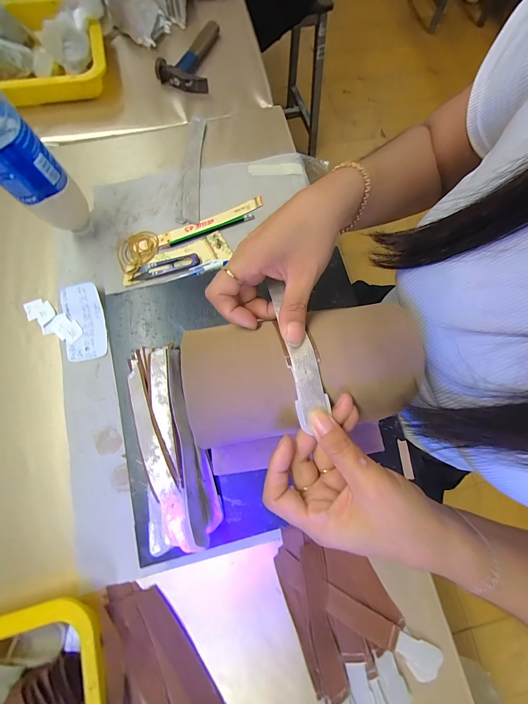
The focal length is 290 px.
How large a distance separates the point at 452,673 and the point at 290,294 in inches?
17.12

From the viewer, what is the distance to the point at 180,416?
0.288 metres

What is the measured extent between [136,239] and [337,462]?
40.5 cm

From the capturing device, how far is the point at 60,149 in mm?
470

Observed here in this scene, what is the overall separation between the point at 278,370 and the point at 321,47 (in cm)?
133.5

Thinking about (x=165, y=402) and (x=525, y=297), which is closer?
(x=525, y=297)

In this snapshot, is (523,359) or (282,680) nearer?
(523,359)

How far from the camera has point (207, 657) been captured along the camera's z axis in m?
0.309

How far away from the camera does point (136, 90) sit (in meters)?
0.517

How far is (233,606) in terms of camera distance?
0.321 metres

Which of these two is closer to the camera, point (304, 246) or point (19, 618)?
point (304, 246)

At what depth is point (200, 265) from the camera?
41.1 centimetres

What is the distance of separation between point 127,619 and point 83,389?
261mm

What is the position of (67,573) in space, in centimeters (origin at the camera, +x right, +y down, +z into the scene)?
(-22.2, 25.1, 32.9)

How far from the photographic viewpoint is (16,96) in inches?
17.92

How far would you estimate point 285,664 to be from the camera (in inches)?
12.23

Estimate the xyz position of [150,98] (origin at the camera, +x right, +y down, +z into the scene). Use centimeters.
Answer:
(-20.1, -45.0, 51.5)

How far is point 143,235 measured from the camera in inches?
16.81

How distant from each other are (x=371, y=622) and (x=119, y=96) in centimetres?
84.4

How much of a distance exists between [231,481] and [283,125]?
1.821 feet

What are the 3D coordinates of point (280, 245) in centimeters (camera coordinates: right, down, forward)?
(1.1, -7.5, 20.4)
